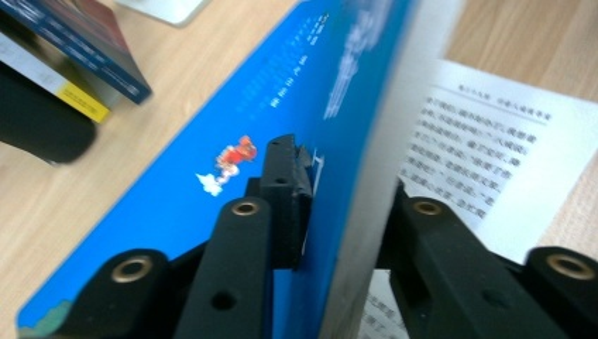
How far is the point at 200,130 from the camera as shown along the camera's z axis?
207 millimetres

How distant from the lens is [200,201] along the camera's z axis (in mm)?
186

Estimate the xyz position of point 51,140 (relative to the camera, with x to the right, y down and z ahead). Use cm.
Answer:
(-17.7, -2.0, 21.8)

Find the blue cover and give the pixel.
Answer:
(212, 141)

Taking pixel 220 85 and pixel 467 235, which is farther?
pixel 220 85

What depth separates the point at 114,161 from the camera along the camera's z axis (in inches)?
8.87

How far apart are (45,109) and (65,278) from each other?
115 millimetres

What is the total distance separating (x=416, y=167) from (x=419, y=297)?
0.323 feet

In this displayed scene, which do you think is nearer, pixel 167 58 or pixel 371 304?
pixel 371 304

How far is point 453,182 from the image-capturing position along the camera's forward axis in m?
0.147

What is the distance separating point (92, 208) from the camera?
0.212 meters

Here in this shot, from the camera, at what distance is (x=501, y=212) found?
136 mm

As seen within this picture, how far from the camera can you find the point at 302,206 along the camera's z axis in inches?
3.39

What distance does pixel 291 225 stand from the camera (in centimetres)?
8.0

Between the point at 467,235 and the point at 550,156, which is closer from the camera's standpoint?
the point at 467,235

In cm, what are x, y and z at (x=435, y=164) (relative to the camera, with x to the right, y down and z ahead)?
(7.0, -0.2, 15.4)

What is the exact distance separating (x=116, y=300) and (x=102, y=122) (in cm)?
24.5

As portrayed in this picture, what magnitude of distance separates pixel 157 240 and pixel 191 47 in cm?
16.3
